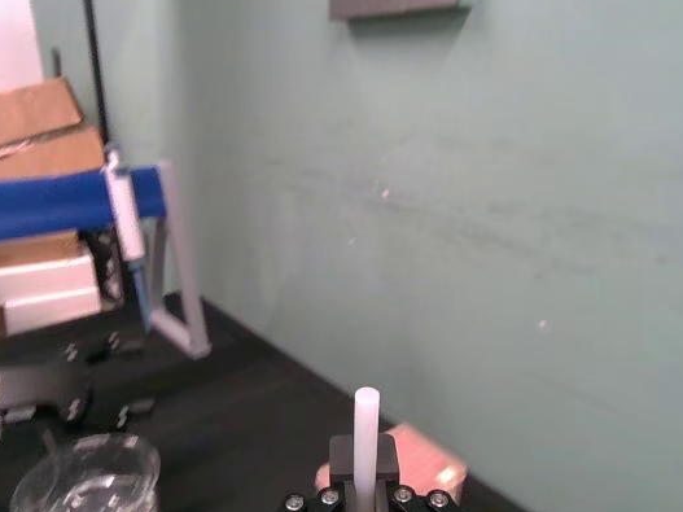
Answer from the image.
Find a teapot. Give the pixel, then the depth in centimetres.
Not in frame.
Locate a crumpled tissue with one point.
Not in frame.
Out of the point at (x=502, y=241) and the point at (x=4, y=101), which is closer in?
The point at (x=502, y=241).
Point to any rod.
(x=366, y=446)
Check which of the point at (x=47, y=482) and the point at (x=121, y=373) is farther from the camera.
The point at (x=121, y=373).
